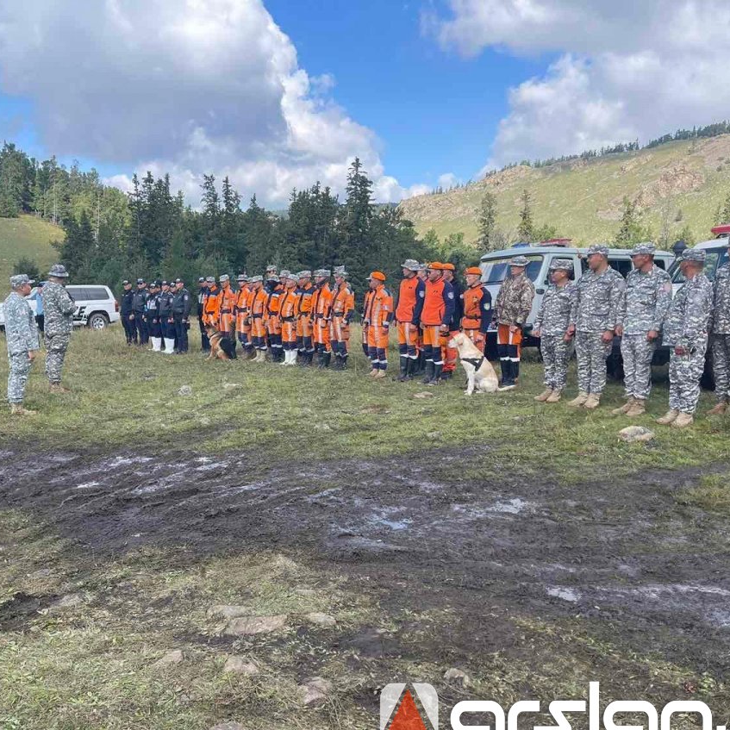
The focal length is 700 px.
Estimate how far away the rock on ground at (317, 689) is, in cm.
270.7
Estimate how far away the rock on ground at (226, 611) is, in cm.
341.8
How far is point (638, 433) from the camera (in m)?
6.934
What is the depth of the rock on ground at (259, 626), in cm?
325.0
